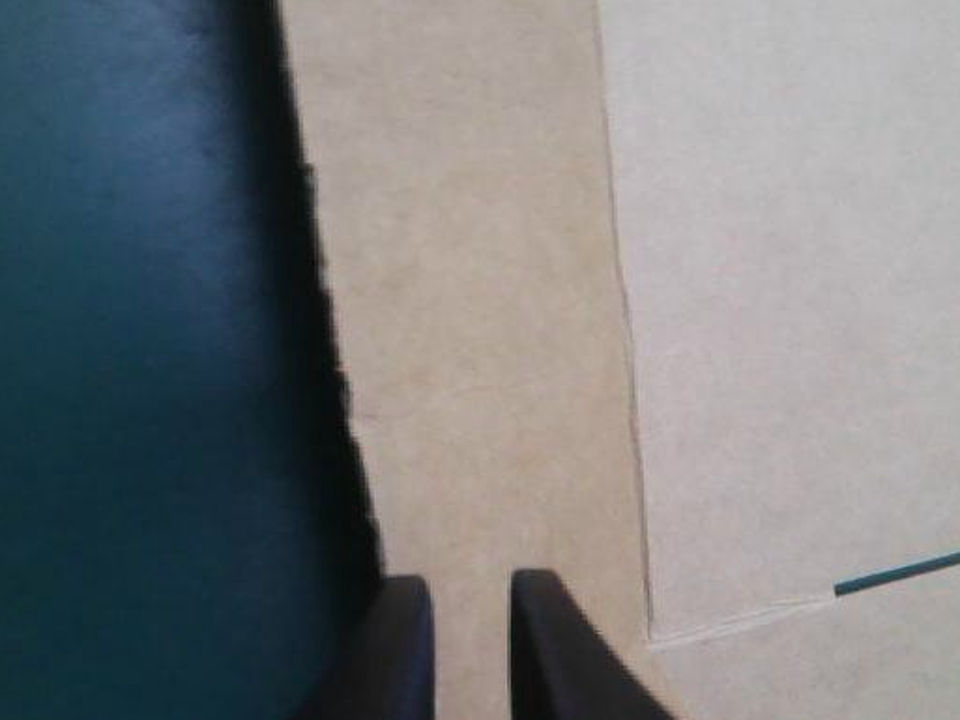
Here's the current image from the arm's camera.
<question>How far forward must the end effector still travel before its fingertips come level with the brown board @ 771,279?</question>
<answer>5.6 inches</answer>
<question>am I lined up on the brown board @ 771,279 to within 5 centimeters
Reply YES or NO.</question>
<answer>NO</answer>
